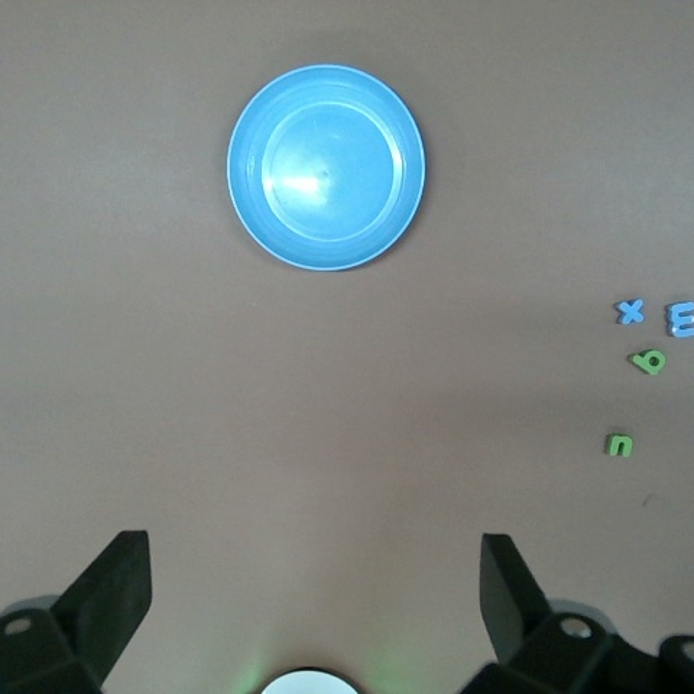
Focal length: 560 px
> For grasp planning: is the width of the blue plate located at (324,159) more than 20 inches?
no
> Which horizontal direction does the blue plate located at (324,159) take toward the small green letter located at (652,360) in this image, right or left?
right
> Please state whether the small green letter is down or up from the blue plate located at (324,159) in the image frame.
down
